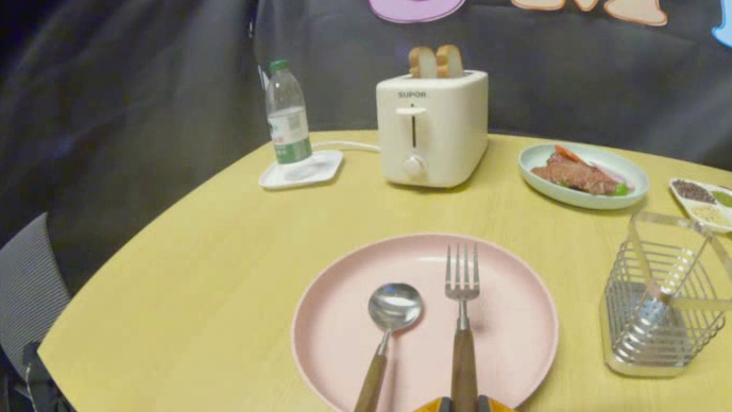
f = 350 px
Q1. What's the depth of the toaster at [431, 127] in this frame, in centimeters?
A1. 42.9

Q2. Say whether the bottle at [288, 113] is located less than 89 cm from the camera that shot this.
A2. yes

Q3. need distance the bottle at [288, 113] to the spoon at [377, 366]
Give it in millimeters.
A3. 457

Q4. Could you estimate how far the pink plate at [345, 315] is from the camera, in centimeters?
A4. 28.6

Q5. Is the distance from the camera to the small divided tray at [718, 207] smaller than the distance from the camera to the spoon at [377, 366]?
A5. no

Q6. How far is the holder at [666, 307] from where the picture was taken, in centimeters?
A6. 14.2

